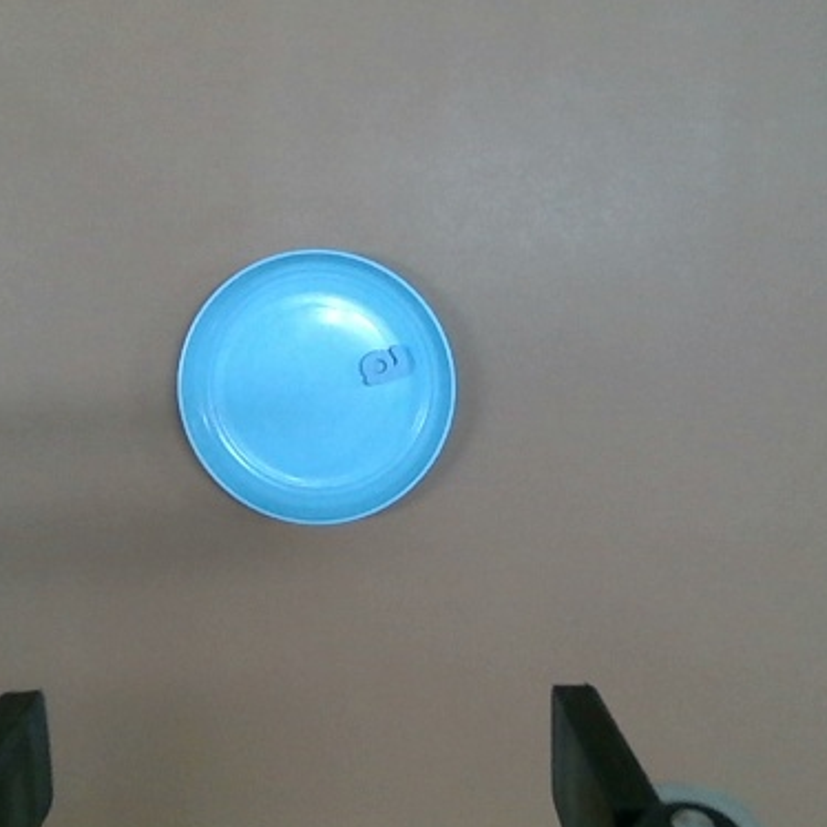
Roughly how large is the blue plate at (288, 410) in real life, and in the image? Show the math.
Real size ≈ 19.9 cm
Opposite edges: (178, 388), (456, 388)
Apparent size = 456 − 178 = 278 px
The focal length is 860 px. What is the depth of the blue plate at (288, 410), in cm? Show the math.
Depth = focal length × real size ÷ apparent size = 860 × 19.9 ÷ 278 = 61.6 cm
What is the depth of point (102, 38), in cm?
60.5
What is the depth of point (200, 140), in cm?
61.2
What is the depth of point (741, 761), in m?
0.661
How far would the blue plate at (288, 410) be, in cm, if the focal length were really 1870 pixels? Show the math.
Depth = focal length × real size ÷ apparent size = 1870 × 19.9 ÷ 278 = 133.9 cm
